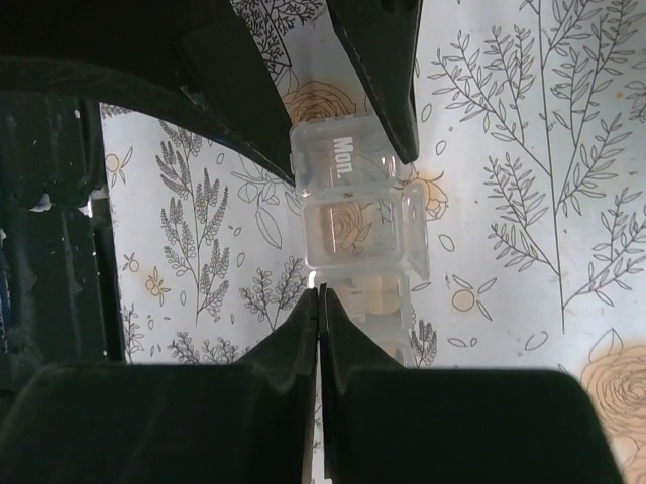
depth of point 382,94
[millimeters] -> 109 millimeters
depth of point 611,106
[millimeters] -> 149 millimeters
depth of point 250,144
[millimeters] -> 131 millimeters
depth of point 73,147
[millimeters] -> 202 millimeters
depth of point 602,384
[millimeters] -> 160 millimeters
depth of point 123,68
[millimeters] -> 87 millimeters
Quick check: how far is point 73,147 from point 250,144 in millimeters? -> 127 millimeters
